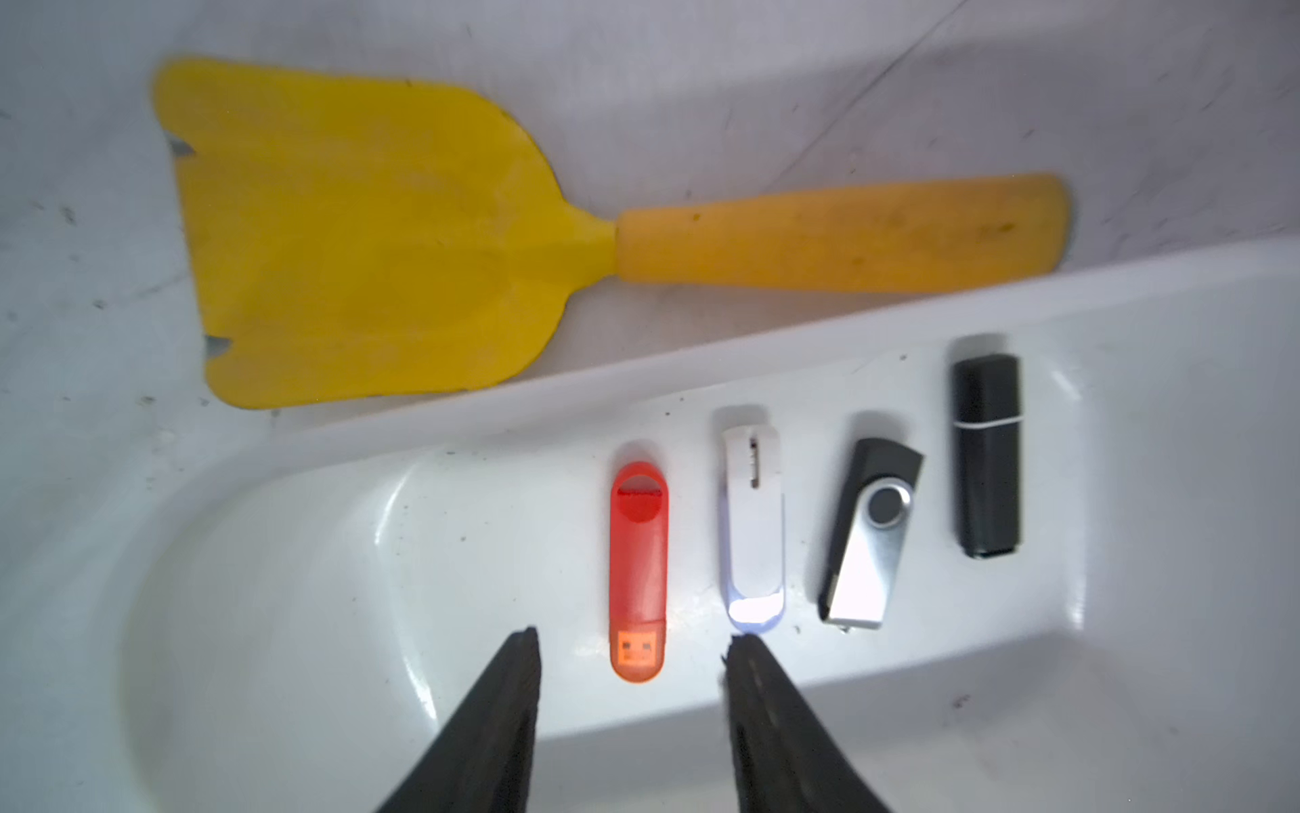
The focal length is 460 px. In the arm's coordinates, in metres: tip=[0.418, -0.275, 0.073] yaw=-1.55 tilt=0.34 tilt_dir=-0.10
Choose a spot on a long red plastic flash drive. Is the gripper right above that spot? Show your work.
Long red plastic flash drive: at (638, 498)
Going straight down, the gripper lands at: (635, 565)
Error right in the image ≈ 0.001 m
Error up in the image ≈ 0.019 m
Image right, in the arm's axes = (cos(yaw), sin(yaw)) = (cos(-1.55), sin(-1.55)) = (0.021, -1.000)
Image up, in the arm's axes = (-sin(yaw), cos(yaw)) = (1.000, 0.021)
Move = error right · image right + error up · image up = 0.001 · (0.021, -1.000) + 0.019 · (1.000, 0.021) = (0.019, -0.001) m
New position = tip + move = (0.418, -0.275) + (0.019, -0.001) = (0.437, -0.276) m
Distance to move = √(0.019² + (-0.001)²) = 0.019 m
Lined up (within 0.02 m)? 0.019 < 0.02, so yes
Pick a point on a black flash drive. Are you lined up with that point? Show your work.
Black flash drive: at (986, 379)
Going straight down, the gripper lands at: (635, 565)
Error right in the image ≈ 0.100 m
Error up in the image ≈ 0.050 m
Image right, in the arm's axes = (cos(yaw), sin(yaw)) = (cos(-1.55), sin(-1.55)) = (0.021, -1.000)
Image up, in the arm's axes = (-sin(yaw), cos(yaw)) = (1.000, 0.021)
Move = error right · image right + error up · image up = 0.100 · (0.021, -1.000) + 0.050 · (1.000, 0.021) = (0.052, -0.099) m
New position = tip + move = (0.418, -0.275) + (0.052, -0.099) = (0.470, -0.374) m
Distance to move = √(0.052² + (-0.099)²) = 0.112 m
Lined up (within 0.02 m)? 0.112 ≥ 0.02, so no
